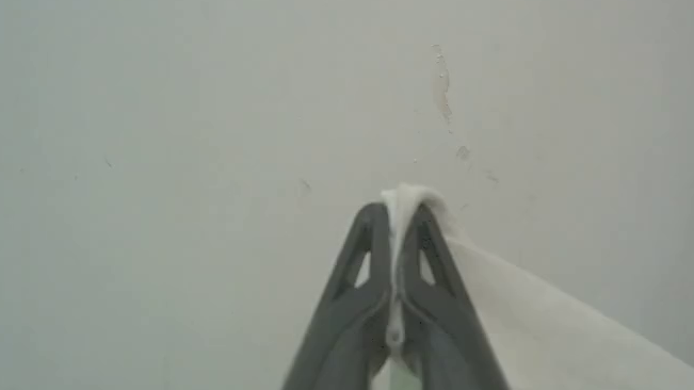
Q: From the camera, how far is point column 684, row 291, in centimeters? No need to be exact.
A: Around 63 cm
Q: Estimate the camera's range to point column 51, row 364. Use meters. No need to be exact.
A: Around 0.56 m
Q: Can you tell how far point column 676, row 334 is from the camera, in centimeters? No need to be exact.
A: Around 64 cm
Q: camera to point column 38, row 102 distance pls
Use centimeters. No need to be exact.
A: Around 53 cm
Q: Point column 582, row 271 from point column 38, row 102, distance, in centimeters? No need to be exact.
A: Around 62 cm
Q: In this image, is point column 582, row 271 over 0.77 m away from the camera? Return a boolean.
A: False
